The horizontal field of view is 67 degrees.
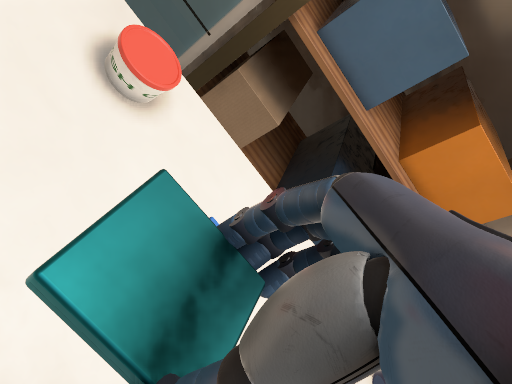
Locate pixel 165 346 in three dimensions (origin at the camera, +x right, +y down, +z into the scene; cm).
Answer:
(-3.0, 5.1, 12.7)

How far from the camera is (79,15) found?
569 millimetres

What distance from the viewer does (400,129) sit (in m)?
1.379

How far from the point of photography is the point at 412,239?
0.077 m

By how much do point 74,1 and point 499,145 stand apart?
1376mm

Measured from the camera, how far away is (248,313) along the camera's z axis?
0.524 ft

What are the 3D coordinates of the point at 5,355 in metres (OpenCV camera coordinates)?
(-0.225, 0.147, 0.348)

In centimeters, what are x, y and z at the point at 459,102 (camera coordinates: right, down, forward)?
(65.8, -28.9, 125.2)

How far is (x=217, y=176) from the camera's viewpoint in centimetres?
66.8

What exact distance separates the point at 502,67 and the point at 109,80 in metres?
1.777

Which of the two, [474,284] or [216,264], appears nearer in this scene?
[474,284]

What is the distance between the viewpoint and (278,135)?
1746 millimetres

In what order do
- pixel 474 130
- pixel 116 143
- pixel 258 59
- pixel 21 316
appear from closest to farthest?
1. pixel 21 316
2. pixel 116 143
3. pixel 474 130
4. pixel 258 59

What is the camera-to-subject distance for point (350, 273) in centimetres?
7.9

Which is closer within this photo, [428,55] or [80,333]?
[80,333]

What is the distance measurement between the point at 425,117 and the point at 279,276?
1.316 m

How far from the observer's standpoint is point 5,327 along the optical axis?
35.5 cm

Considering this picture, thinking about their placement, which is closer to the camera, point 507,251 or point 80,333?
point 507,251

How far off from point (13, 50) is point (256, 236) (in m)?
0.462

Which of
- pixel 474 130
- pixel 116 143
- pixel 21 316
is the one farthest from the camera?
pixel 474 130

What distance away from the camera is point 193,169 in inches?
24.76

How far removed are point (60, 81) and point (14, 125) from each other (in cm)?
9.8

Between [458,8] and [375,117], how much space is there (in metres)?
0.863
